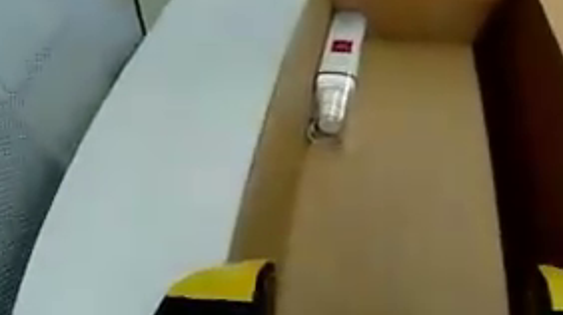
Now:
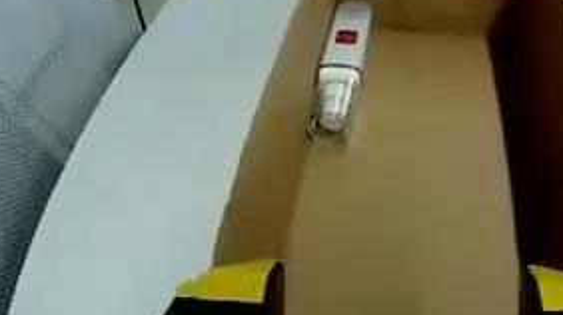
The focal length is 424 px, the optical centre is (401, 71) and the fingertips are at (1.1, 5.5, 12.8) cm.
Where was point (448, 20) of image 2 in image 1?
[436, 32]
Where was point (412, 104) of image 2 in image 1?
[403, 110]
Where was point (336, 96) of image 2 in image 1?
[333, 101]
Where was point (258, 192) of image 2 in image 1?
[260, 189]
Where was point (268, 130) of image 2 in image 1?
[271, 133]
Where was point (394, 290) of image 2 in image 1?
[387, 281]
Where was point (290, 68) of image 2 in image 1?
[291, 76]
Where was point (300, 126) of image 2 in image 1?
[299, 129]
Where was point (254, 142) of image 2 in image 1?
[260, 144]
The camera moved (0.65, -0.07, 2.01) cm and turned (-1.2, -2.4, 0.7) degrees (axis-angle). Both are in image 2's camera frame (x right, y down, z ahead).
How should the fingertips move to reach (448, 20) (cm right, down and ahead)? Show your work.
Match in image 1: (436, 32)
Lens distortion: small
Without the rotation = (436, 32) rotated by (1.2, 2.4, -0.7) degrees = (454, 22)
Parallax in x = 454 − 448 = 6 px, too small to triangulate
Depth ≈ 33.8 cm
Right of the camera = (x − centre x) × depth ÷ focal length = (448 − 401) × 33.8 ÷ 424 = 3.7 cm
Down from the camera = (y − centre y) × depth ÷ focal length = (20 − 71) × 33.8 ÷ 424 = -4.1 cm
Offset = (right, down, depth) − fingertips = (3.7, -4.1, 33.8) − (1.1, 5.5, 12.8) = (2.6, -9.6, 21.0) cm
Between the fingers? no
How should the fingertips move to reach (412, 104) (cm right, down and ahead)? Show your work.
Match in image 1: (403, 110)
Lens distortion: small
Without the rotation = (403, 110) rotated by (1.2, 2.4, -0.7) degrees = (421, 101)
Parallax in x = 421 − 412 = 9 px, too small to triangulate
Depth ≈ 28.8 cm
Right of the camera = (x − centre x) × depth ÷ focal length = (412 − 401) × 28.8 ÷ 424 = 0.7 cm
Down from the camera = (y − centre y) × depth ÷ focal length = (104 − 71) × 28.8 ÷ 424 = 2.2 cm
Offset = (right, down, depth) − fingertips = (0.7, 2.2, 28.8) − (1.1, 5.5, 12.8) = (-0.4, -3.3, 16.0) cm
Between the fingers? no
